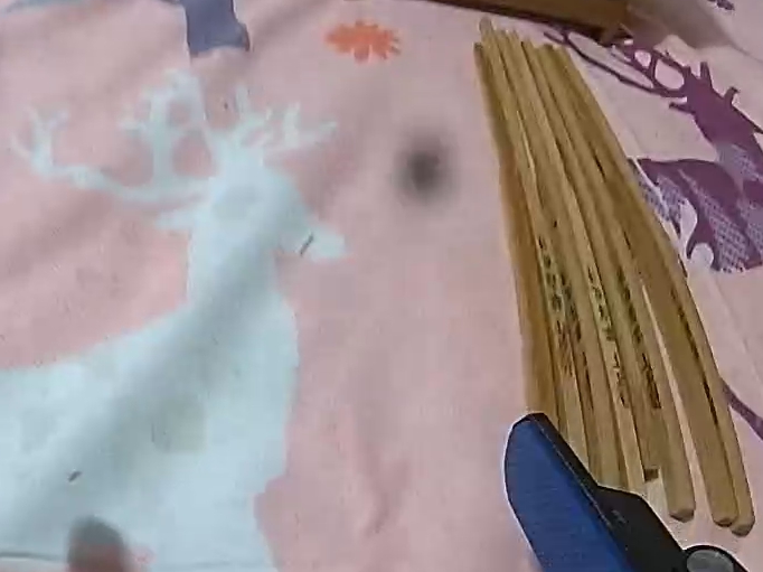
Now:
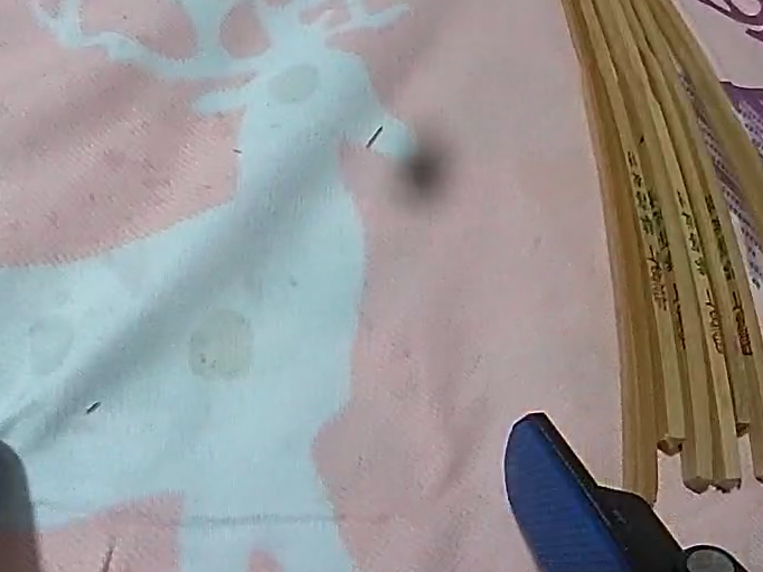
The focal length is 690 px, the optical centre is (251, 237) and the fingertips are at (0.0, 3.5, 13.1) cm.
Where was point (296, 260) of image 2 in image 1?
[239, 352]
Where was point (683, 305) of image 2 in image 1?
[590, 369]
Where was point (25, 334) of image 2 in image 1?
[16, 420]
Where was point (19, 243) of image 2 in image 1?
[9, 347]
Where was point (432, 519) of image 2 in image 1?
[361, 563]
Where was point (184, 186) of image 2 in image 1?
[144, 295]
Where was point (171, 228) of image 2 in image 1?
[134, 331]
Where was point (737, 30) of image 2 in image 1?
[660, 106]
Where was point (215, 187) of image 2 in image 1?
[170, 295]
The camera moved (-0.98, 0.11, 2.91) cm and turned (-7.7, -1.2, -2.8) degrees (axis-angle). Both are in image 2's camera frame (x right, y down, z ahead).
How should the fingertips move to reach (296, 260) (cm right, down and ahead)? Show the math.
Match in image 1: (239, 352)
Lens distortion: small
With the camera's turn undone = (239, 352) rotated by (7.7, 1.2, 2.8) degrees = (250, 258)
Disparity in x = 250 - 296 = -46 px
Pixels from centre = 250 - 251 = -1 px
Depth = (focal length * move right - pixels from centre * move ahead) / disparity = (690 * (-0.98) - (-1) * 2.91) / (-46) = (-676.2 - (-2.91)) / (-46) = -673.29 / (-46) = 14.6 cm
Right of the camera = (x - centre x) * depth / focal length = (296 - 251) * 14.6 / 690 = 1.0 cm
Down from the camera = (y - centre y) * depth / focal length = (260 - 237) * 14.6 / 690 = 0.5 cm
Offset = (right, down, depth) - fingertips = (1.0, 0.5, 14.6) - (0.0, 3.5, 13.1) = (1.0, -3.0, 1.5) cm
Between the fingers? no
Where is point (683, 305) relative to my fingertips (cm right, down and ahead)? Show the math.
Match in image 1: (590, 369)
Lens distortion: too large to triangulate
Depth by eye: about 14.7 cm
Right of the camera: about 10.7 cm
Down from the camera: about 1.7 cm
Offset = (right, down, depth) - fingertips = (10.7, 1.7, 14.7) - (0.0, 3.5, 13.1) = (10.7, -1.8, 1.6) cm
Between the fingers? no
